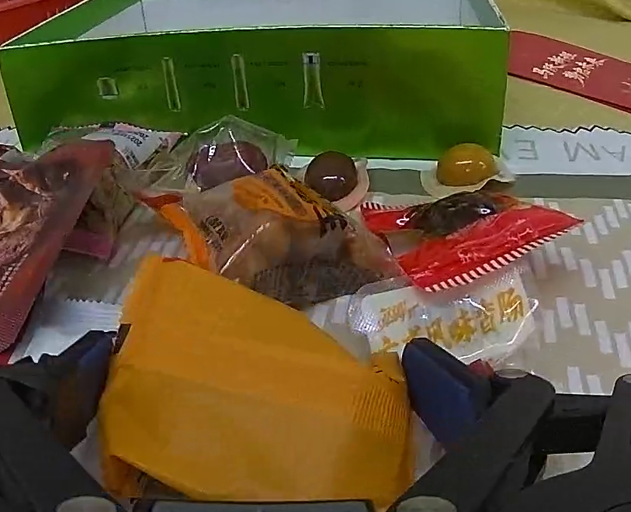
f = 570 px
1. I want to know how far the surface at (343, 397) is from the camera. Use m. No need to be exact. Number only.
0.12
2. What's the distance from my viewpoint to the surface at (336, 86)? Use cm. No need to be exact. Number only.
27
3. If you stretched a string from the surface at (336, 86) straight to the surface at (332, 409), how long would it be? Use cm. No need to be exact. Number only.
19
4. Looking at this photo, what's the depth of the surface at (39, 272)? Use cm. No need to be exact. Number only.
18
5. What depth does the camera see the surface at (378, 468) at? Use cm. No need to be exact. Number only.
11
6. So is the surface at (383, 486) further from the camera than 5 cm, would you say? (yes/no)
Yes.
